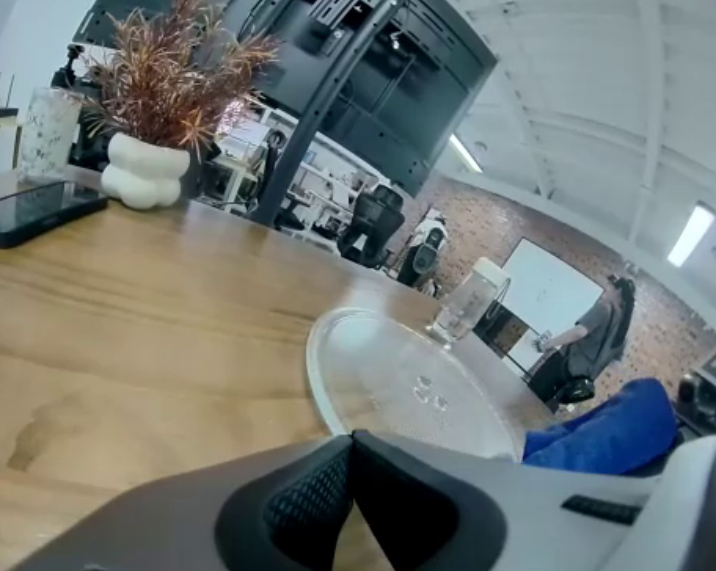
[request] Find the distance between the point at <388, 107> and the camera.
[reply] Around 64.4 cm
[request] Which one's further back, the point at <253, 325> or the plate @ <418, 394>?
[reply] The plate @ <418, 394>
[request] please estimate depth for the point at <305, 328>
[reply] Around 21.1 cm
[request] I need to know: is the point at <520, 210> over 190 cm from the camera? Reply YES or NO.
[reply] YES
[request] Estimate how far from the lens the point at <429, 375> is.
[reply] Around 24.6 cm
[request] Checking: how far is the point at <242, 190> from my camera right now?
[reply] Around 246.9 cm
